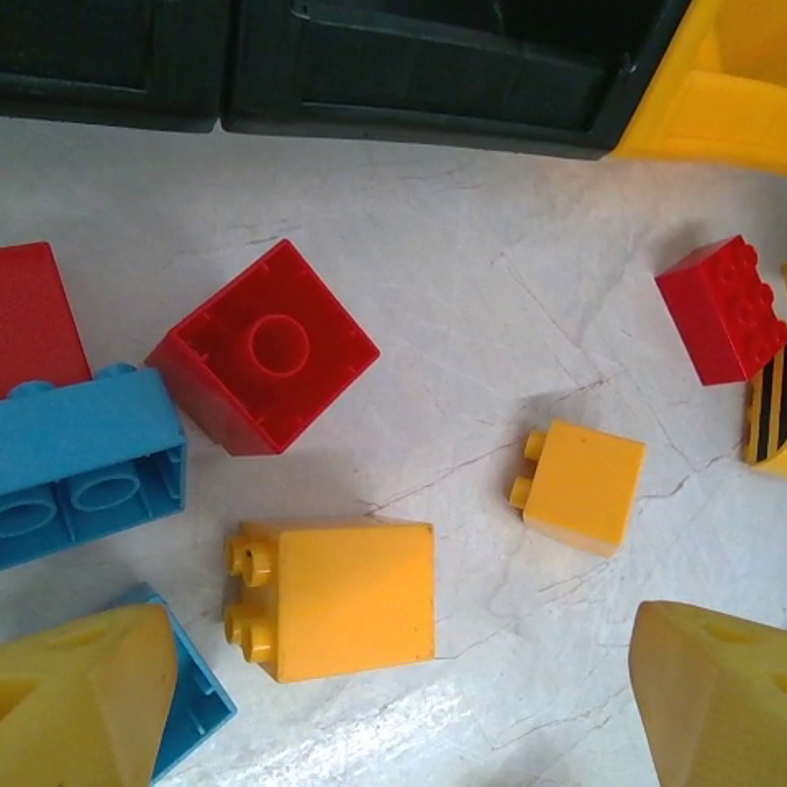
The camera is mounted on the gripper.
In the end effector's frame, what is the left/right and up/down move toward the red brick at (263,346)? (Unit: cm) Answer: Left by 2.8 cm, up by 2.3 cm.
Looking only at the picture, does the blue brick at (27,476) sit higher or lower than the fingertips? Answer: Higher.
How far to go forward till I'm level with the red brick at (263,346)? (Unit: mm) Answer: 55 mm.
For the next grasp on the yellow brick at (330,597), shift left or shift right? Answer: Left.
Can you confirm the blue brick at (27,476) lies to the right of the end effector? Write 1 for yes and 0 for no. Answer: 0
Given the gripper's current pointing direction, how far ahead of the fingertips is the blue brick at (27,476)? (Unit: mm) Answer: 27 mm.
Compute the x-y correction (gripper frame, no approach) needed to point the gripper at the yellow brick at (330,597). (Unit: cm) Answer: Left by 1.5 cm, down by 2.9 cm.
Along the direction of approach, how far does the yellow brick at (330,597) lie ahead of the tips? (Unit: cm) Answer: 3.9 cm.
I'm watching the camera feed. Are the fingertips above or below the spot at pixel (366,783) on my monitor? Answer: Above.
